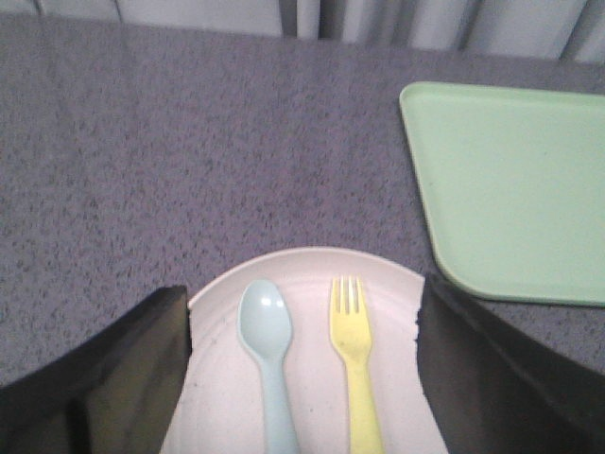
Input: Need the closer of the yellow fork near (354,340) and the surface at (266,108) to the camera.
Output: The yellow fork near (354,340)
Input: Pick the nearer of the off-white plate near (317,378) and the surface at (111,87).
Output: The off-white plate near (317,378)
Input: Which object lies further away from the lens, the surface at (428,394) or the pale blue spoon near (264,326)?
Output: The pale blue spoon near (264,326)
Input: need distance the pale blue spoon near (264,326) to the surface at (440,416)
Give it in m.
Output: Around 0.193 m
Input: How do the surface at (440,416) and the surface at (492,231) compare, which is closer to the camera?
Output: The surface at (440,416)
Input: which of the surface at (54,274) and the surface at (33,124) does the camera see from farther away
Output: The surface at (33,124)
